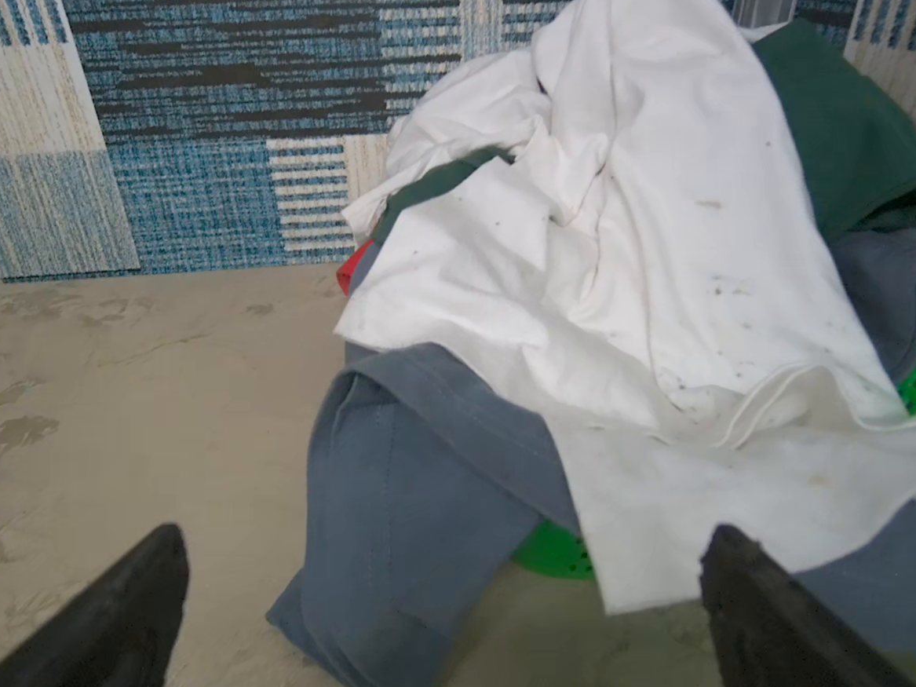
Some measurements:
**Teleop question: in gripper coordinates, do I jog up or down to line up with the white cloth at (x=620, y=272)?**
In the gripper's own frame, pointing straight at the white cloth at (x=620, y=272) requires the gripper to move down.

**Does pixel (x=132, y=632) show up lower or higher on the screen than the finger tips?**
In the photo, pixel (x=132, y=632) appears lower than the finger tips.

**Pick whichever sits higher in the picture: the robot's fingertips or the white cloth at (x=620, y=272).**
The white cloth at (x=620, y=272) is higher in the picture.

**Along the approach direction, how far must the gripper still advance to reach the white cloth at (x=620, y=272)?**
To be level with the white cloth at (x=620, y=272), the gripper must still advance 0.213 meters.

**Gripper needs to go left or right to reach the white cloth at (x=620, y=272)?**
To line up with the white cloth at (x=620, y=272), the gripper must shift right.

